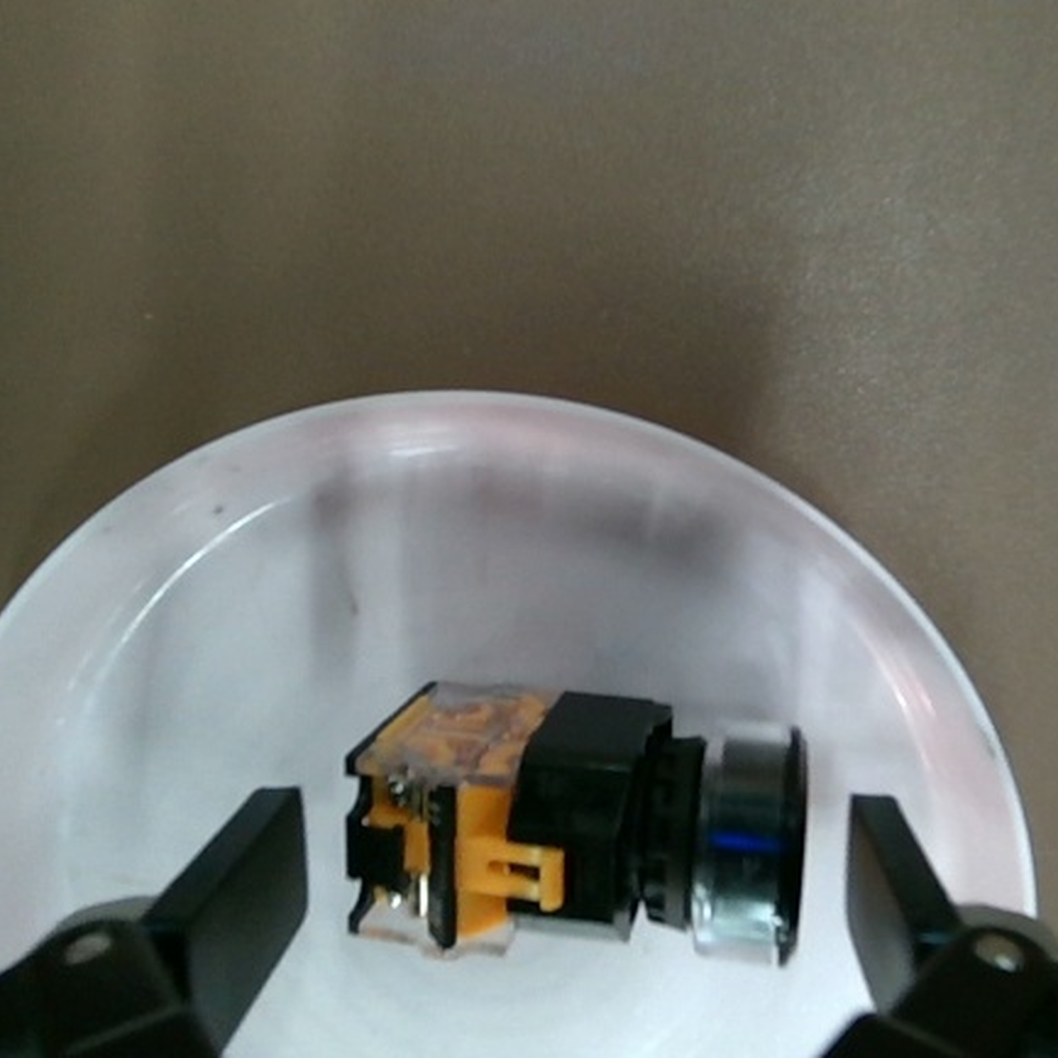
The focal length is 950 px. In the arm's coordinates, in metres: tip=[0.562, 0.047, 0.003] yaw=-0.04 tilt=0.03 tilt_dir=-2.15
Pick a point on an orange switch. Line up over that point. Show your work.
Orange switch: pixel (572, 841)
Going straight down, the gripper lands at: (586, 819)
Offset right in the picture ≈ 0.001 m
Offset up in the picture ≈ 0.011 m, ignoring height (the point only appears below the landing spot because of the viewpoint)
Picture right, in the arm's axes = (cos(yaw), sin(yaw)) = (cos(-0.04), sin(-0.04)) = (0.999, -0.040)
Picture up, in the arm's axes = (-sin(yaw), cos(yaw)) = (0.040, 0.999)
Move = offset right * picture right + offset up * picture up = 0.001 * (0.999, -0.040) + 0.011 * (0.040, 0.999) = (0.001, 0.011) m
Goal = tip + move = (0.562, 0.047) + (0.001, 0.011) = (0.563, 0.058) m
Distance to move = sqrt(0.001^2 + 0.011^2) = 0.011 m
Lined up to begin with (within 0.02 m)? 0.011 < 0.02, so yes
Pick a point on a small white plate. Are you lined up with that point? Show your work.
Small white plate: pixel (472, 543)
Going straight down, the gripper lands at: (586, 819)
Offset right in the picture ≈ -0.019 m
Offset up in the picture ≈ 0.047 m
Picture right, in the arm's axes = (cos(yaw), sin(yaw)) = (cos(-0.04), sin(-0.04)) = (0.999, -0.040)
Picture up, in the arm's axes = (-sin(yaw), cos(yaw)) = (0.040, 0.999)
Move = offset right * picture right + offset up * picture up = -0.019 * (0.999, -0.040) + 0.047 * (0.040, 0.999) = (-0.017, 0.048) m
Goal = tip + move = (0.562, 0.047) + (-0.017, 0.048) = (0.545, 0.095) m
Distance to move = sqrt((-0.017)^2 + 0.048^2) = 0.051 m
Lined up (within 0.02 m)? 0.051 >= 0.02, so no
